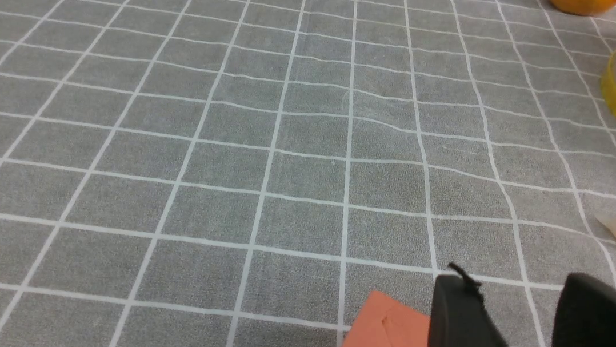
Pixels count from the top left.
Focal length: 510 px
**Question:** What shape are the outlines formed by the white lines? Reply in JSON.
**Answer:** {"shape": "rectangle"}

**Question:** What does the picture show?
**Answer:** A grey surface with a white grid pattern, with dark gripper fingers and a reddish-orange object at the bottom edge and bits of orange and yellow objects at the right.

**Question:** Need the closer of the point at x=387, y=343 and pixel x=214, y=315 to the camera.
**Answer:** the point at x=387, y=343

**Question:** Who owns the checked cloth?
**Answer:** The photo can't show who owns the cloth.

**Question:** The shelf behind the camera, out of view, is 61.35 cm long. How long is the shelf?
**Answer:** 61.35 cm

